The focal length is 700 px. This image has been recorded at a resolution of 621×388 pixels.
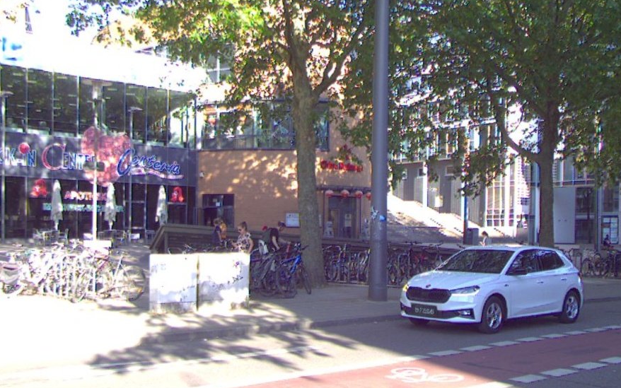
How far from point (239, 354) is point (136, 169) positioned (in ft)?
121

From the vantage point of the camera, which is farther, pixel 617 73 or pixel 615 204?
pixel 615 204

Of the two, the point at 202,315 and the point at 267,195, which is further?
the point at 267,195

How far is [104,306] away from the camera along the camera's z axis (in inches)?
516

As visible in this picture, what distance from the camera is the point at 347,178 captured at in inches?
1847

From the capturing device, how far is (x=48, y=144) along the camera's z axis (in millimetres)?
40772

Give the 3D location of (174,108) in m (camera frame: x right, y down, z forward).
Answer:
(-4.13, -2.48, 21.36)

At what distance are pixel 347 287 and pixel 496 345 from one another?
793 cm

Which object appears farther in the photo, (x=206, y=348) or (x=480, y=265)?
(x=480, y=265)

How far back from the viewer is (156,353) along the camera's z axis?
9.07m

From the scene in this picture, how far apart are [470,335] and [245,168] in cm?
3551

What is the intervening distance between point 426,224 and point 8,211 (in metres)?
38.5

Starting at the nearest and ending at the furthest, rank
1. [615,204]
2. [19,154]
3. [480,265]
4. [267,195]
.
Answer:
[480,265] < [19,154] < [267,195] < [615,204]

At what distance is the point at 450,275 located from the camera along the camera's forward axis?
39.3ft

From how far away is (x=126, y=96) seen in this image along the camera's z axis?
4982cm

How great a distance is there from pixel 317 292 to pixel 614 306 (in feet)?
22.3

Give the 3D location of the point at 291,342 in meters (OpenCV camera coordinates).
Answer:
(-0.28, 2.07, 10.08)

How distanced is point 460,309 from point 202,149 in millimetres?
36872

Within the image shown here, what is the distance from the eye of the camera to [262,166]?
45.6m

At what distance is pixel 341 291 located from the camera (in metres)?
16.8

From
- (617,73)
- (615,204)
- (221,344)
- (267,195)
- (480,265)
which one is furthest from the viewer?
(615,204)

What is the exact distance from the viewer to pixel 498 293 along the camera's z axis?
38.4 feet

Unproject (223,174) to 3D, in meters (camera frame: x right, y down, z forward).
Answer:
(-5.71, -1.21, 46.16)
